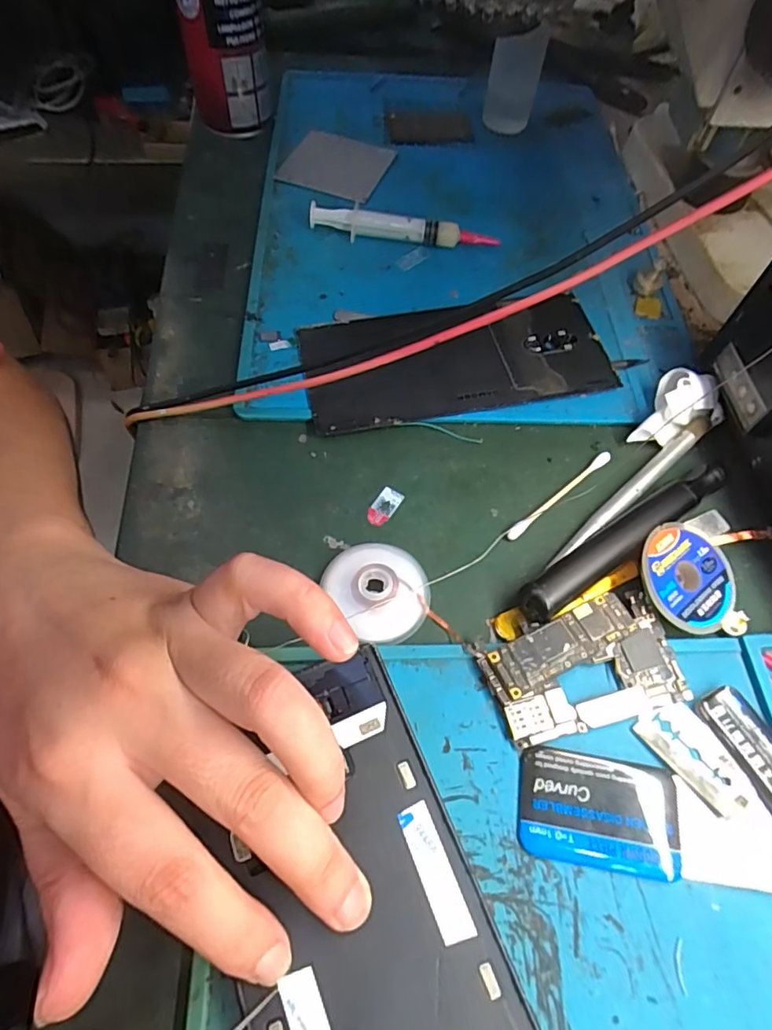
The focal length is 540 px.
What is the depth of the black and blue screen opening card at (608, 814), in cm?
18.9
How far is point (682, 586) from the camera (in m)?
0.23
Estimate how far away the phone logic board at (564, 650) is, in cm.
21.1
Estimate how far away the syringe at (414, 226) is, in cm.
32.9
